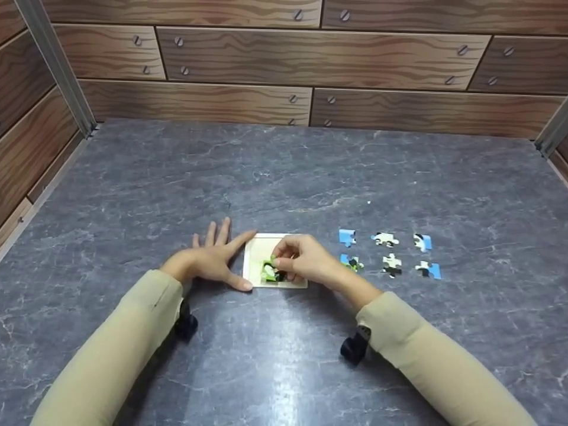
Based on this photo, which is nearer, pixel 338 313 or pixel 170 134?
pixel 338 313

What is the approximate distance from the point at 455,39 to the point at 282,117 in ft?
1.326

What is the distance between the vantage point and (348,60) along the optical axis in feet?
2.351

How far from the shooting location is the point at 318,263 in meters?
0.462

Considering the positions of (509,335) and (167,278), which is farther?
(509,335)

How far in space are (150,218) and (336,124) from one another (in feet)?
1.689

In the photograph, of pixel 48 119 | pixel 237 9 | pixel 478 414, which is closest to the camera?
pixel 478 414

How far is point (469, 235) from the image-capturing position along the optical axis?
0.629 meters

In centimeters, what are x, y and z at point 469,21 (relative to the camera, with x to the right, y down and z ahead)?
(36.9, -38.1, 65.2)

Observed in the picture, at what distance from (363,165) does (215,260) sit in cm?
42.3

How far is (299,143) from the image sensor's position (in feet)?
2.591

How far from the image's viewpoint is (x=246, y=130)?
2.695 feet

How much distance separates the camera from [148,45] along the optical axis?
27.53 inches

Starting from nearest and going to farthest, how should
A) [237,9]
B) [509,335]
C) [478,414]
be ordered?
[478,414], [509,335], [237,9]

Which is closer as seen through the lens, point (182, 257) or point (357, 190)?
point (182, 257)

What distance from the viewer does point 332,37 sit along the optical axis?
68.1cm

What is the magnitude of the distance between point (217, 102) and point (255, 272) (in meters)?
0.472

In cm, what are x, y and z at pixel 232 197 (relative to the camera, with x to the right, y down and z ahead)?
(-10.7, -3.2, 66.3)

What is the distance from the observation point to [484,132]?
2.792ft

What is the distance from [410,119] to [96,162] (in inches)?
30.28

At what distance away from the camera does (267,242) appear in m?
0.592

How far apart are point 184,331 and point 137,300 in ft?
0.335

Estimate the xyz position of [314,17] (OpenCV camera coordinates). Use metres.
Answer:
(0.061, -0.400, 0.652)
